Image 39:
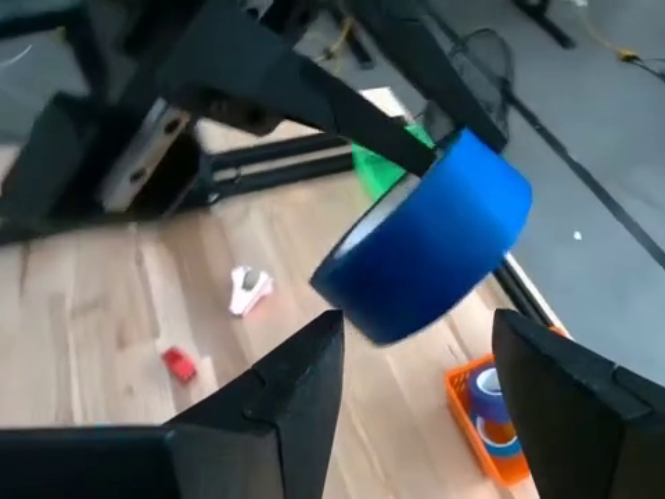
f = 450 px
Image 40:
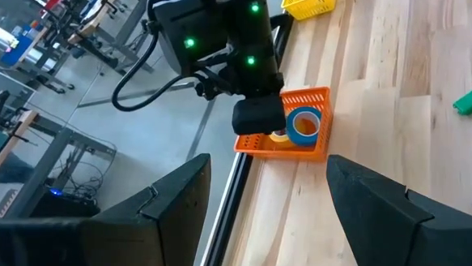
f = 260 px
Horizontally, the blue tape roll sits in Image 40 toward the right.
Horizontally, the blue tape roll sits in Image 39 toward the right.
